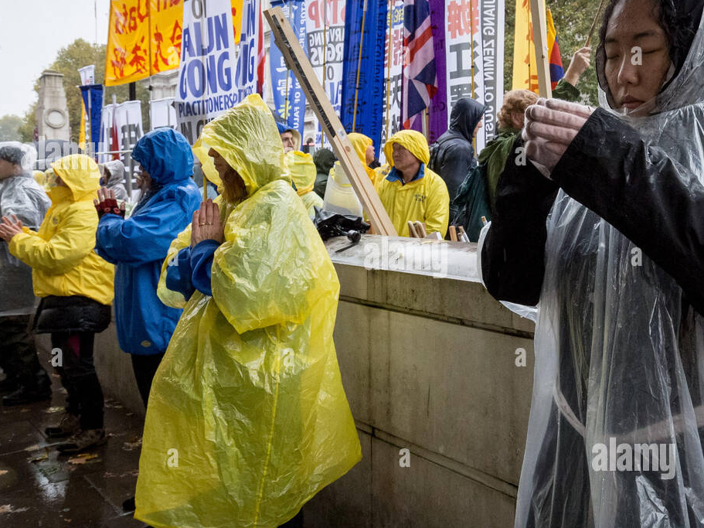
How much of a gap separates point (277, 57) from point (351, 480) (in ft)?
41.2

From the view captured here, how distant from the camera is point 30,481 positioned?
430 cm

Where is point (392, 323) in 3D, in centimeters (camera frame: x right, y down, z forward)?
(17, 25, 290)

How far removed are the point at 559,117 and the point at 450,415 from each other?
5.42 feet

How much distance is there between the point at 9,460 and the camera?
4694 mm

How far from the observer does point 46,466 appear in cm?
455

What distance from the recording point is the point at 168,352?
2608 millimetres

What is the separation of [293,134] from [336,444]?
20.4 feet

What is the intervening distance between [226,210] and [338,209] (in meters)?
3.51

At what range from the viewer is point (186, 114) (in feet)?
18.1

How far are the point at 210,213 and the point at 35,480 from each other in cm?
268

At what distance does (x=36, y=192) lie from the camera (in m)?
6.03

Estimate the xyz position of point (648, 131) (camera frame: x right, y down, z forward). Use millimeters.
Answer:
(553, -247, 1278)

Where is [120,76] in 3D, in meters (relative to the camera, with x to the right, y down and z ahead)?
(-3.14, -2.54, 9.94)

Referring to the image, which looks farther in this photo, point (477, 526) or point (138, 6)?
point (138, 6)

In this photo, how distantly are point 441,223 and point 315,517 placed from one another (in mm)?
2561

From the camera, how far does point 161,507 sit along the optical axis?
239 cm

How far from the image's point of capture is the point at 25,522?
3.77m

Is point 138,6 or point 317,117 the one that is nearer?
point 317,117

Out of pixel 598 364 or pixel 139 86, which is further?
pixel 139 86

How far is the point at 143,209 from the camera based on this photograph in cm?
393

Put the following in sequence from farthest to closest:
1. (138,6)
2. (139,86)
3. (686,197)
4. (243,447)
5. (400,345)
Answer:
(139,86)
(138,6)
(400,345)
(243,447)
(686,197)

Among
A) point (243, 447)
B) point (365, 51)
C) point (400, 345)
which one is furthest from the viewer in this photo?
point (365, 51)
